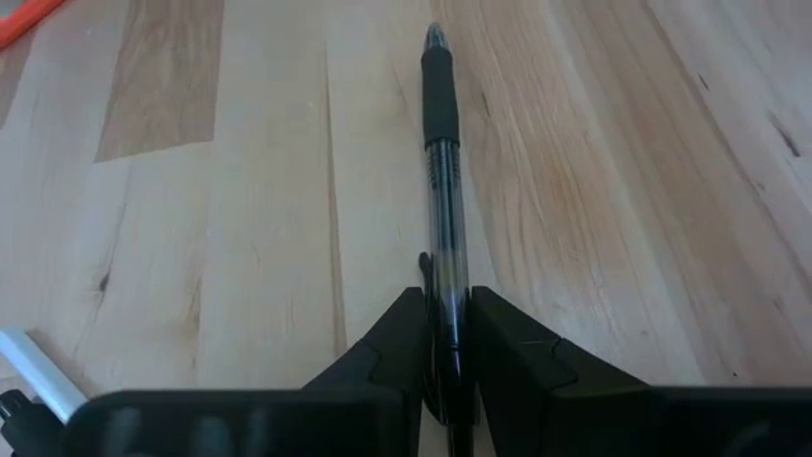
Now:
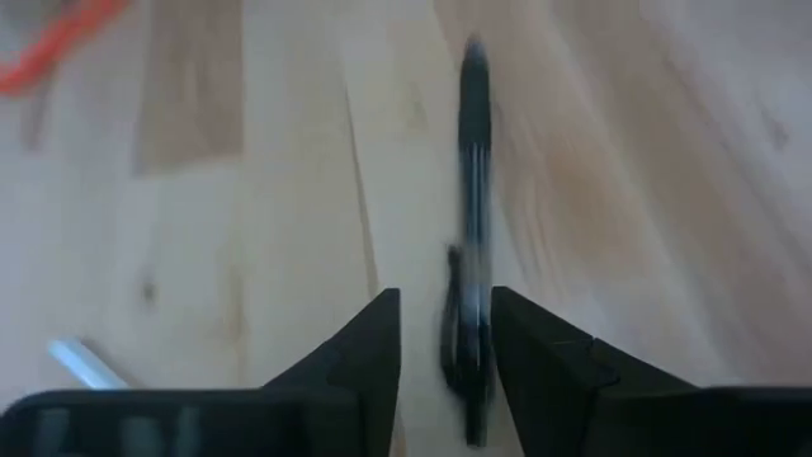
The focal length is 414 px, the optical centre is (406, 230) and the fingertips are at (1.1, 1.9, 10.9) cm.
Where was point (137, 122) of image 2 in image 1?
[107, 105]
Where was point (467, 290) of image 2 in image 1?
[441, 293]
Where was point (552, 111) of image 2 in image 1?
[543, 108]
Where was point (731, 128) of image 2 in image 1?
[734, 132]
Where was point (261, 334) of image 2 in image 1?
[216, 335]
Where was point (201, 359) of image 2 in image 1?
[151, 359]
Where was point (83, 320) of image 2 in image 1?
[32, 312]
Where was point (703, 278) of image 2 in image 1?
[693, 290]
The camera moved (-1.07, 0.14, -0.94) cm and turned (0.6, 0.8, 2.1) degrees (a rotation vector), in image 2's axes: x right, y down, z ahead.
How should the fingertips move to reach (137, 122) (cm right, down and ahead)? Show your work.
In image 1: (107, 105)
Lens distortion: small
With the camera's turn undone = (107, 105) rotated by (-0.6, -0.8, -2.1) degrees = (95, 120)
Shift in x = 95 − 137 = -42 px
Pixels from centre = 95 − 406 = -311 px
Depth = (focal length × move right − pixels from centre × move ahead) / shift = (414 × (-1.07) − (-311) × (-0.94)) / (-42) = (-442.98 − 292.34) / (-42) = -735.32 / (-42) = 17.5 cm
Right of the camera = (x − centre x) × depth / focal length = (137 − 406) × 17.5 / 414 = -11.4 cm
Down from the camera = (y − centre y) × depth / focal length = (122 − 230) × 17.5 / 414 = -4.6 cm
Offset = (right, down, depth) − fingertips = (-11.4, -4.6, 17.5) − (1.1, 1.9, 10.9) = (-12.5, -6.5, 6.6) cm
If I closed now, would that point be between the fingertips? no
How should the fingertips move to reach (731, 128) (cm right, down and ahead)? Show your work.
In image 1: (734, 132)
Lens distortion: small
With the camera's turn undone = (734, 132) rotated by (-0.6, -0.8, -2.1) degrees = (720, 126)
Shift in x = 720 − 731 = -11 px
Pixels from centre = 720 − 406 = 314 px
Depth = (focal length × move right − pixels from centre × move ahead) / shift = (414 × (-1.07) − 314 × (-0.94)) / (-11) = (-442.98 − (-295.16)) / (-11) = -147.82 / (-11) = 13.4 cm
Right of the camera ≈ 10.7 cm
Down from the camera ≈ -3.4 cm
Offset = (right, down, depth) − fingertips = (10.7, -3.4, 13.4) − (1.1, 1.9, 10.9) = (9.6, -5.3, 2.5) cm
If I closed now, would that point be between the fingertips? no
